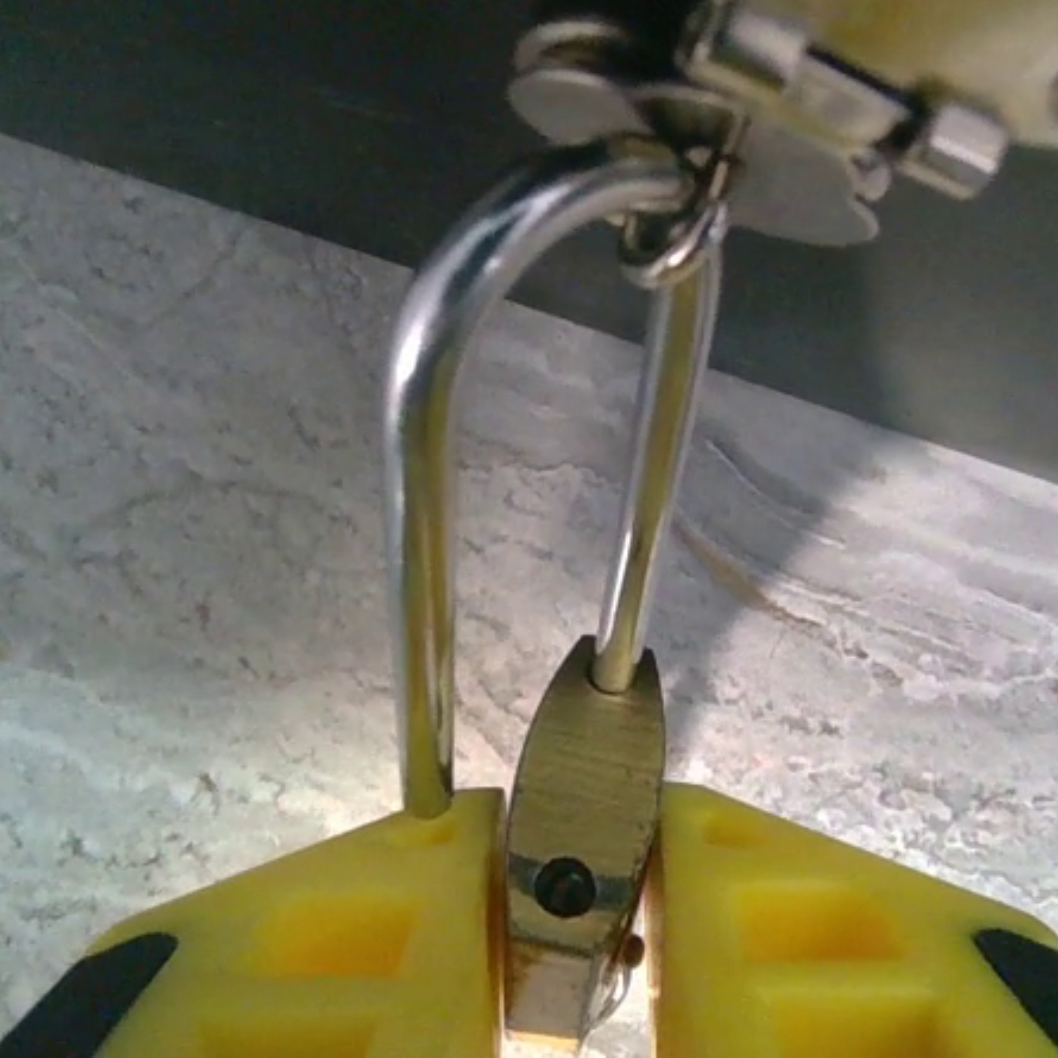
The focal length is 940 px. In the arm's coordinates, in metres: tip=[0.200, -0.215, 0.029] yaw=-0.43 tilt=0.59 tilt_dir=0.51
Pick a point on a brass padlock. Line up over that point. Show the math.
Brass padlock: pixel (586, 785)
Where the gripper would land: (556, 833)
Gap right in the picture ~ -0.002 m
Gap up in the picture ~ 0.008 m
Picture right, in the arm's axes = (cos(yaw), sin(yaw)) = (cos(-0.43), sin(-0.43)) = (0.909, -0.417)
Picture up, in the arm's axes = (-sin(yaw), cos(yaw)) = (0.417, 0.909)
Move = gap right * picture right + gap up * picture up = -0.002 * (0.909, -0.417) + 0.008 * (0.417, 0.909) = (0.002, 0.008) m
Goal = tip + move = (0.200, -0.215) + (0.002, 0.008) = (0.202, -0.207) m
Distance to move = sqrt(0.002**2 + 0.008**2) = 0.008 m
Lined up already (within 0.02 m)? 0.008 < 0.02, so yes
